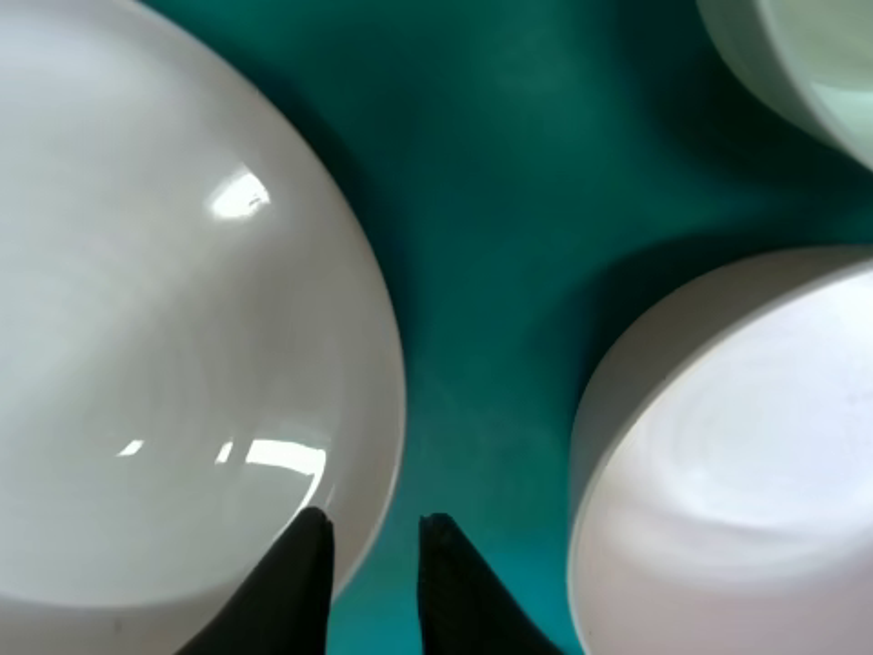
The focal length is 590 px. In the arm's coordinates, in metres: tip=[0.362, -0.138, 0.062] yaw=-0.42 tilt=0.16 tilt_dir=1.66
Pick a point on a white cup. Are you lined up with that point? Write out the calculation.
White cup: pixel (844, 62)
Spot straight below the gripper: (389, 400)
Error right in the picture ≈ 0.092 m
Error up in the picture ≈ 0.077 m
Picture right, in the arm's axes = (cos(yaw), sin(yaw)) = (cos(-0.42), sin(-0.42)) = (0.913, -0.408)
Picture up, in the arm's axes = (-sin(yaw), cos(yaw)) = (0.408, 0.913)
Move = error right × picture right + error up × picture up = 0.092 × (0.913, -0.408) + 0.077 × (0.408, 0.913) = (0.115, 0.033) m
New position = tip + move = (0.362, -0.138) + (0.115, 0.033) = (0.477, -0.105) m
Length of the move = √(0.115² + 0.033²) = 0.120 m
Lined up (within 0.02 m)? 0.120 ≥ 0.02, so no
